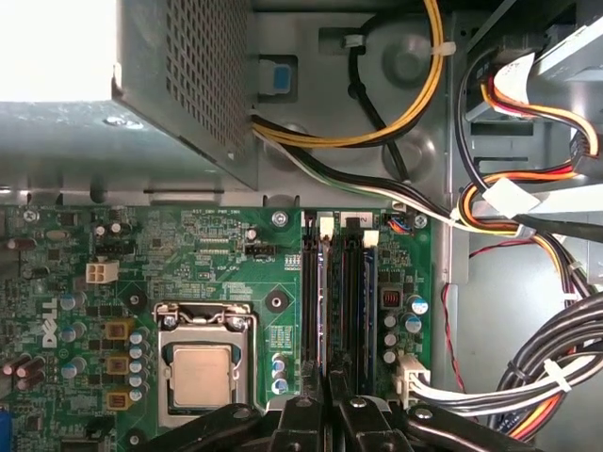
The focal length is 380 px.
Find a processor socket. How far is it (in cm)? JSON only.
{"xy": [201, 372], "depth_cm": 19.0}
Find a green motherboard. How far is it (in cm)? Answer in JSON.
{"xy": [216, 254], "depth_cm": 19.6}
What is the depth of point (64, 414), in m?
0.197
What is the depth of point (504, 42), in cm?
13.1
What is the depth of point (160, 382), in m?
0.191
